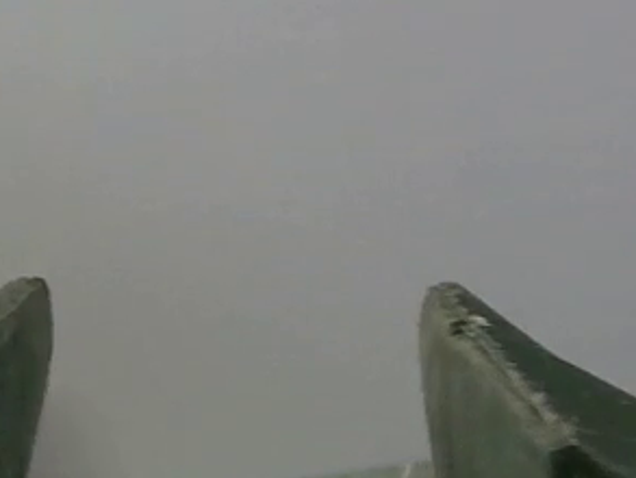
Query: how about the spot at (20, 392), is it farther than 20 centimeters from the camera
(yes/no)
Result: No.
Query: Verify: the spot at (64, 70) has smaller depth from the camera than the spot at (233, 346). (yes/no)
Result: Yes.
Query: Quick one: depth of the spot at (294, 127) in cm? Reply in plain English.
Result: It's about 66.6 centimeters away.
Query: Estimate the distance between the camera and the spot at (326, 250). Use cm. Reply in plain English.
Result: The depth is 72.4 centimeters.
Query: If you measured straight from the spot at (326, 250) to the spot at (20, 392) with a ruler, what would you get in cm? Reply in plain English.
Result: They're about 59.5 centimeters apart.
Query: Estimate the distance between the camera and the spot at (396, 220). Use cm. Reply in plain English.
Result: I'd estimate 70.6 centimeters.
